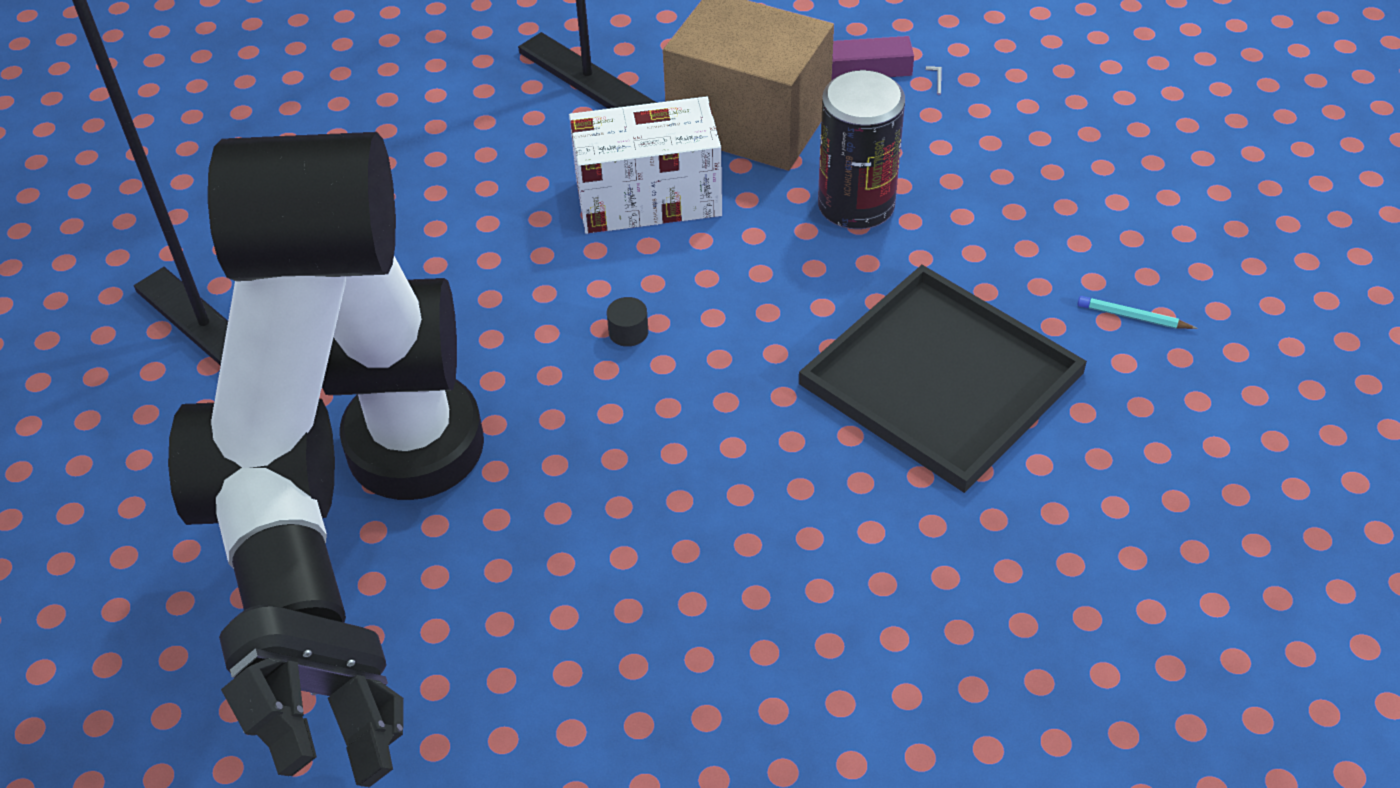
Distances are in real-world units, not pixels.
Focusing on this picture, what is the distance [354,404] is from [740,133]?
426 mm

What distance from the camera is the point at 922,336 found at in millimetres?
1255

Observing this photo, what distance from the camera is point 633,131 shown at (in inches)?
51.53

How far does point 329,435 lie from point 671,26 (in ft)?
2.14

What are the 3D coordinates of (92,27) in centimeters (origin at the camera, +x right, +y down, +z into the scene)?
(-40.2, -24.3, 104.8)

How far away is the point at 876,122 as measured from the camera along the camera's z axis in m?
1.25

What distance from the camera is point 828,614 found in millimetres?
1095

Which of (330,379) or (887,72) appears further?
(887,72)

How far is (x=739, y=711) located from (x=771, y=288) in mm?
389

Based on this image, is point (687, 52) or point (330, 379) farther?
point (687, 52)

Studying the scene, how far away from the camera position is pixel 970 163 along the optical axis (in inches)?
54.71

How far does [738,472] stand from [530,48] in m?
0.53

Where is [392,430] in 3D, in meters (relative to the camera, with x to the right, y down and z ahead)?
(-0.220, 0.026, 1.135)

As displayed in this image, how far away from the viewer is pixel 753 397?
1.22 m

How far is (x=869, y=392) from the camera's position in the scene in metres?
1.22

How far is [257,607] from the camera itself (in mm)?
902

